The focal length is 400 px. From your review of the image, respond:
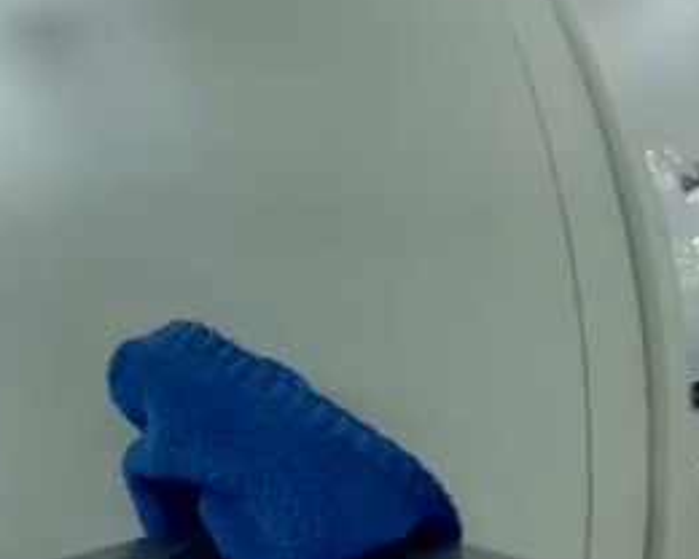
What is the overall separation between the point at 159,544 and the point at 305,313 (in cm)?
7.3

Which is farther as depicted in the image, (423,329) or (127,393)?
(423,329)

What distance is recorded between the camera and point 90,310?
0.105m

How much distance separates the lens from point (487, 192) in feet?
0.461

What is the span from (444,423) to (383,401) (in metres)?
0.021

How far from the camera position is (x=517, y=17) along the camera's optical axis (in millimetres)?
169

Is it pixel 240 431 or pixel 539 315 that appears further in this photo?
pixel 539 315

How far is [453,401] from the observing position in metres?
0.120

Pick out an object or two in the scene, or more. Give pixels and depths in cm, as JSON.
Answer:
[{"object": "locker door", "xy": [278, 90], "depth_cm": 13.5}, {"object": "cloth", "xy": [272, 466], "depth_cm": 7.5}]

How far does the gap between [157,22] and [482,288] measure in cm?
15.3

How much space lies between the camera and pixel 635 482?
0.127m

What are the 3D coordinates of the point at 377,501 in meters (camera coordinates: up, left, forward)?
(-0.045, -0.007, 0.077)

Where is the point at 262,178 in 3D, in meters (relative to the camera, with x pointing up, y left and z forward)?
(0.032, 0.027, 0.125)

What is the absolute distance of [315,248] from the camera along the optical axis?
0.123 m

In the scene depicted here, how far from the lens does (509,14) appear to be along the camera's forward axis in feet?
0.554

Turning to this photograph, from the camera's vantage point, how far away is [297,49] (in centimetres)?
14.1

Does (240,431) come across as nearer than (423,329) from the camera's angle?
Yes

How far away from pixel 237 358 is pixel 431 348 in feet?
0.198
